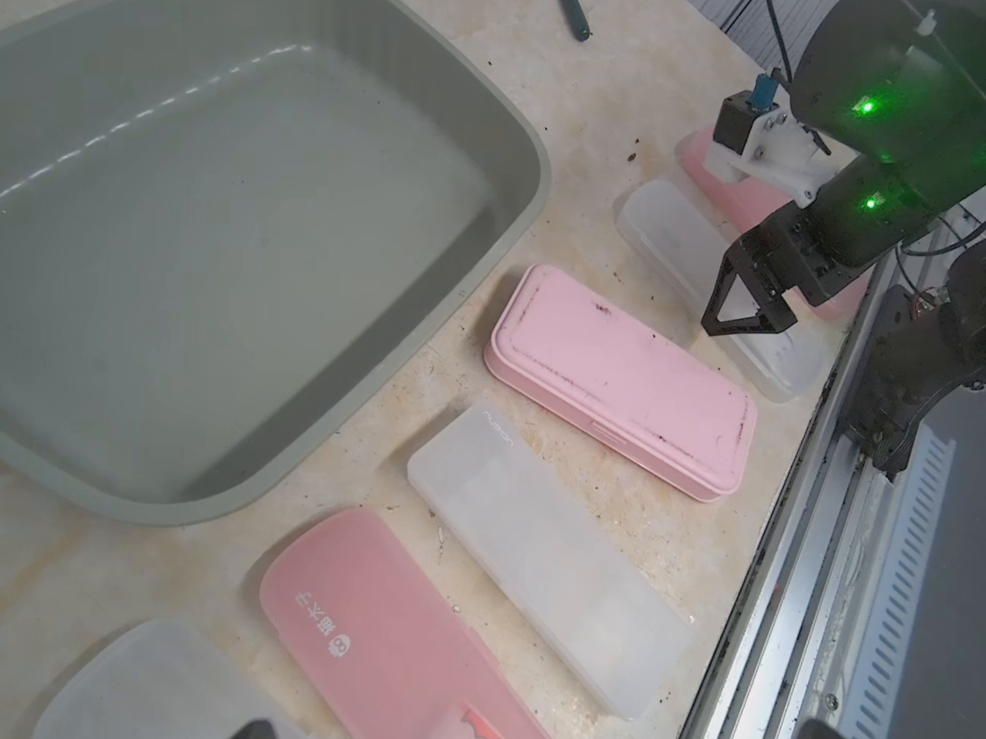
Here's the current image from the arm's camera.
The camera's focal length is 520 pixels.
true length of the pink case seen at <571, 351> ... 7.7 inches
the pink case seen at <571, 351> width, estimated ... 3.4 inches
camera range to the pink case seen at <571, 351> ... 13.8 inches
